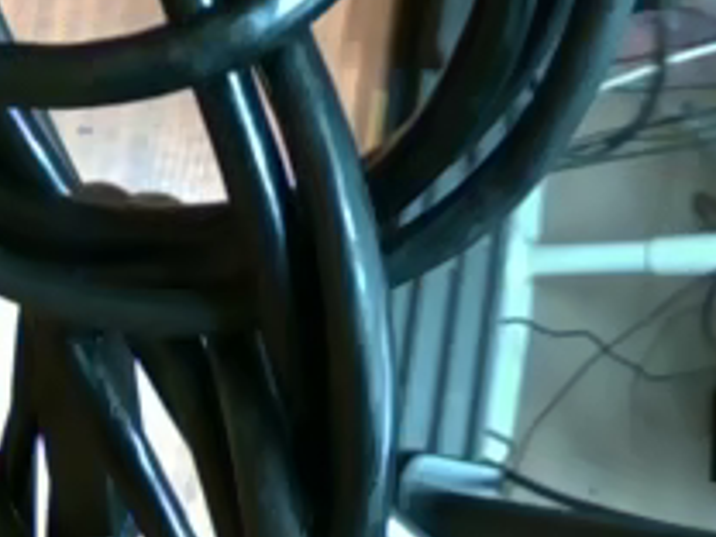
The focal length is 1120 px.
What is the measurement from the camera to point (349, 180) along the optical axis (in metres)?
0.087

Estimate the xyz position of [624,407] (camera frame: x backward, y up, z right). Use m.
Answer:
(-2.176, -0.267, 0.510)

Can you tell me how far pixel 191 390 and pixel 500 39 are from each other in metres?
0.041

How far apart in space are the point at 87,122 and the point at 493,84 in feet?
0.763

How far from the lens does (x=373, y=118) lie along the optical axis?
0.387 m

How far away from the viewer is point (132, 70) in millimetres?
82

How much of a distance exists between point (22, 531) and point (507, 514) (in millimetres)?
239

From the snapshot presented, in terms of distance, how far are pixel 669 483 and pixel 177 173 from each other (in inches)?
84.22

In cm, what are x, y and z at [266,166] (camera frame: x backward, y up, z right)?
(-8.7, 0.8, -0.7)

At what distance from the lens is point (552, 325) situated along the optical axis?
1995 mm

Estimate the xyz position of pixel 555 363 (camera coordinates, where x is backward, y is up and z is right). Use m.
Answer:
(-2.003, -0.167, 0.348)

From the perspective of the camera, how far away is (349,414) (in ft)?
0.295

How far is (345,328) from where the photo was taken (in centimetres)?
8.9

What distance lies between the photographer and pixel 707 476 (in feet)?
7.922

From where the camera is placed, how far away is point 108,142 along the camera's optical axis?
12.20 inches

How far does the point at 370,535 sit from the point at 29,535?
62mm

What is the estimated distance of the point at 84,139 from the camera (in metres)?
0.304
